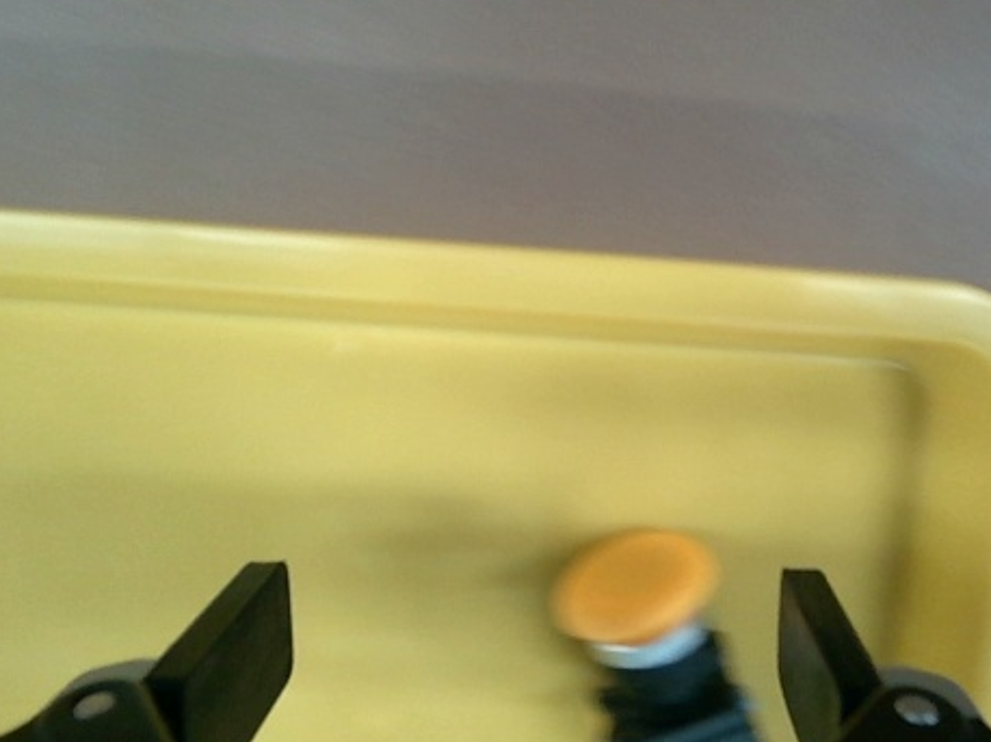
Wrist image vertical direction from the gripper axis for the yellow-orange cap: down
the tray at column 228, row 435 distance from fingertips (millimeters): 99
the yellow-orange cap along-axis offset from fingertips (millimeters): 36
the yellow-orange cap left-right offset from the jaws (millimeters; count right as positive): +22
